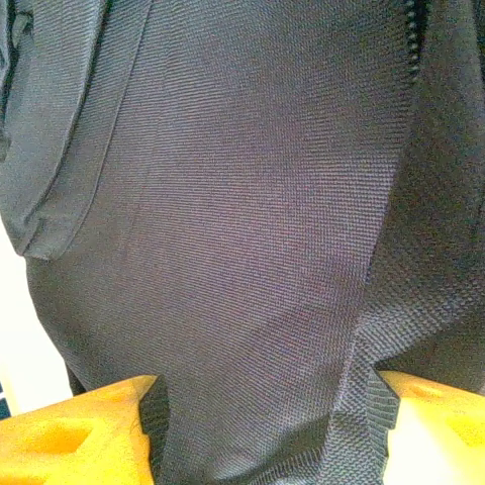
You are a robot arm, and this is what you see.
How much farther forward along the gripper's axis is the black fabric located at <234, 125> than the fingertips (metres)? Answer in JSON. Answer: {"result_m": 0.10}
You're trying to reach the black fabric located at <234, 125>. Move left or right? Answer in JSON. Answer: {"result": "left"}
